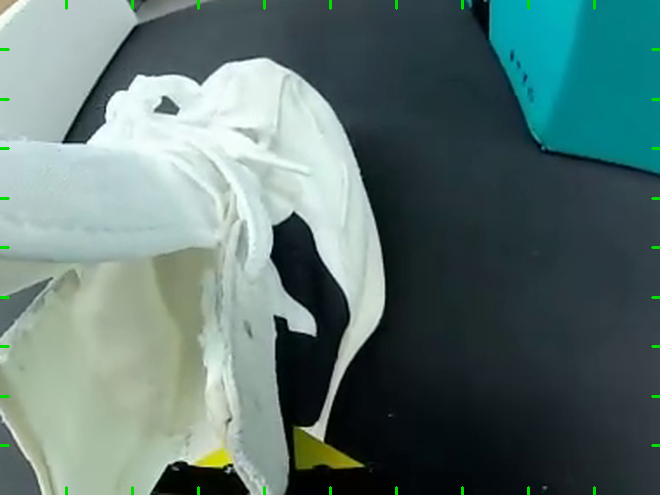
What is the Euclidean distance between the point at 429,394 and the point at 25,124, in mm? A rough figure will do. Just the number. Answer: 381
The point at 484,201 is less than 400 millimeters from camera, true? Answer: yes
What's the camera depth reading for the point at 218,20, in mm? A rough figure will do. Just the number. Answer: 344
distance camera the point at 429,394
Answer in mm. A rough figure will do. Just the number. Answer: 151
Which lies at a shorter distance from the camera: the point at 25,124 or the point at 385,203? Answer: point at 385,203
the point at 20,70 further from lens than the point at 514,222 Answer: yes
